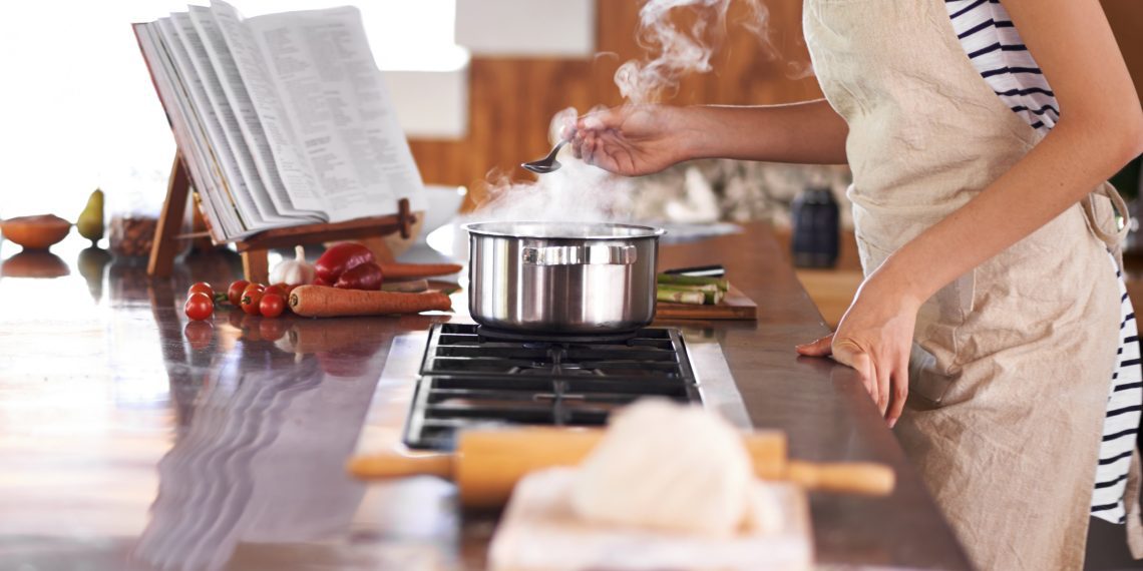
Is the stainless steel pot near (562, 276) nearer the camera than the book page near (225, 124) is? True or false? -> true
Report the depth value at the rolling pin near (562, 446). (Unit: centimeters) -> It's 128 cm away.
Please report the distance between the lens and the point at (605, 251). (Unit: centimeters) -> The camera is 172 cm from the point at (605, 251).
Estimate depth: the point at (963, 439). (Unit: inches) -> Somewhere near 73 in.
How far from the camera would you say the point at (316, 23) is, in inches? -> 98 in or so.
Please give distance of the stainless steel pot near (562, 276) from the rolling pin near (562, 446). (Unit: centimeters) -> They're about 47 cm apart.
